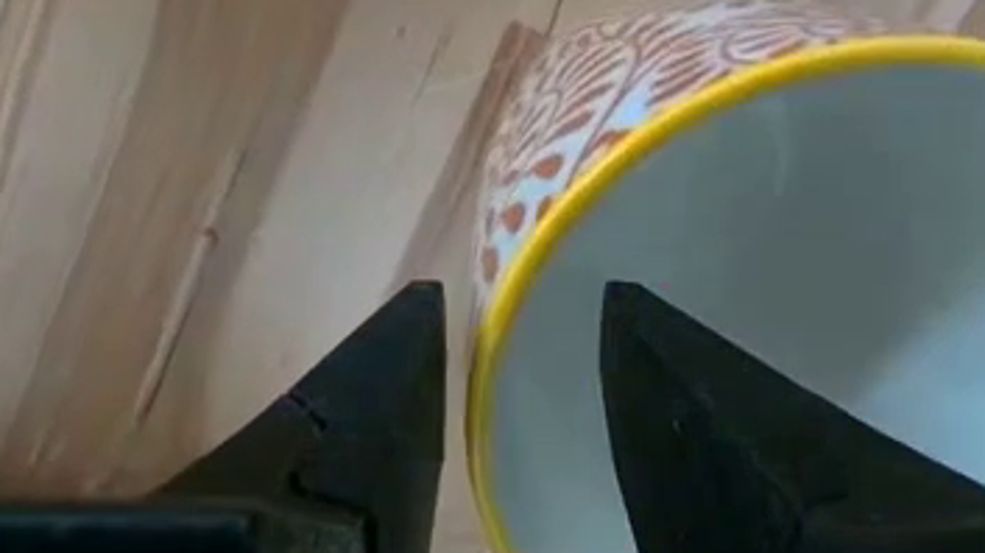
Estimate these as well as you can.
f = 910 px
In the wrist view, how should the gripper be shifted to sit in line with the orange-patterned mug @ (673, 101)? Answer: 1.3 cm to the right; 3.0 cm up
